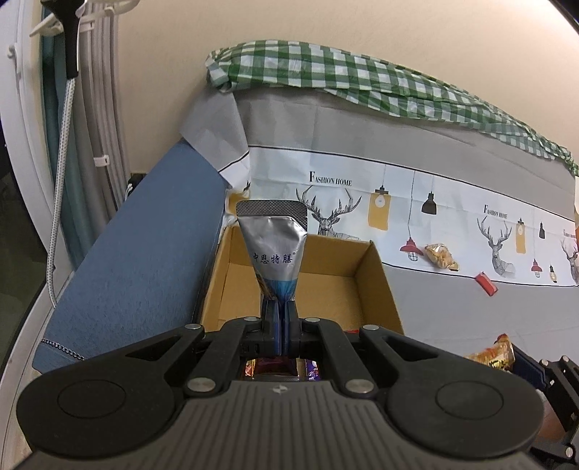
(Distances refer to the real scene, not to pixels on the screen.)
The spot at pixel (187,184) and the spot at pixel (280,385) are 0.508m apart.
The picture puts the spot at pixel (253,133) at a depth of 0.642m.
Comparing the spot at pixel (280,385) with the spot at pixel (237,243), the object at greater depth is the spot at pixel (237,243).
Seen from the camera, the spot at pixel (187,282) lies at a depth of 0.380m.
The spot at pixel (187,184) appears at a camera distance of 0.507m.
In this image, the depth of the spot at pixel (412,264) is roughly 0.644m.
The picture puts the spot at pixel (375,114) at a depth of 0.626m.
